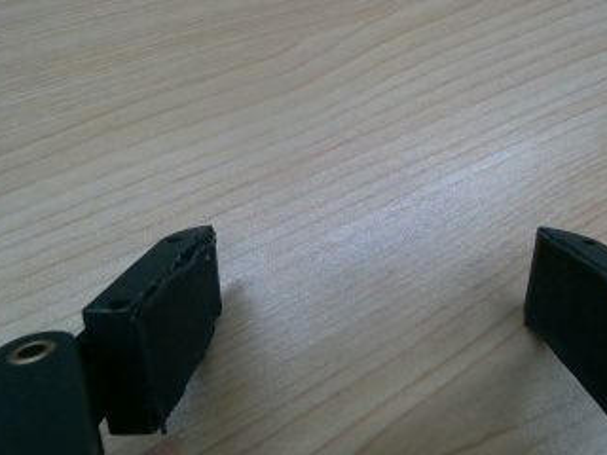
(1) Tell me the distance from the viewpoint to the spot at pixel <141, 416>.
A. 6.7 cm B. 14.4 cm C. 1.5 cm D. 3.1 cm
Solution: A.
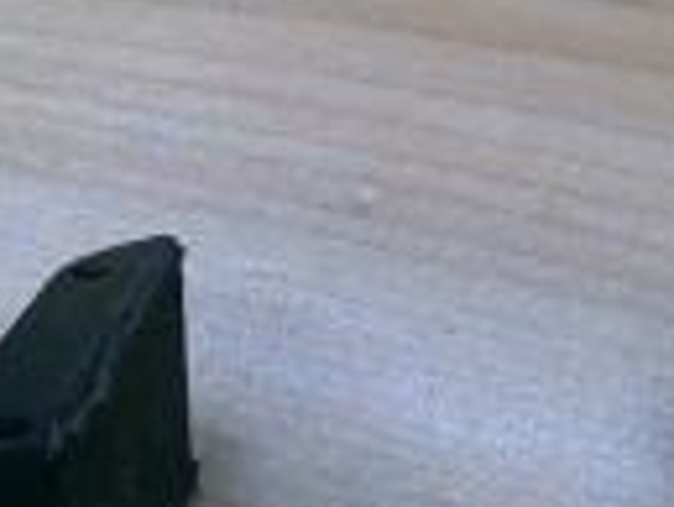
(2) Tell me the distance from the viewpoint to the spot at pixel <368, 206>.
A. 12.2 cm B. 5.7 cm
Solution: A.
